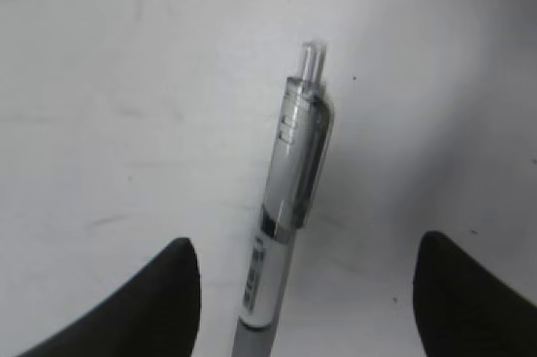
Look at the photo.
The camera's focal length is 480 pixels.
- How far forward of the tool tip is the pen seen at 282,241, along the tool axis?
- Measured along the approach axis, the fingertips are short of the pen seen at 282,241 by 3.6 cm.
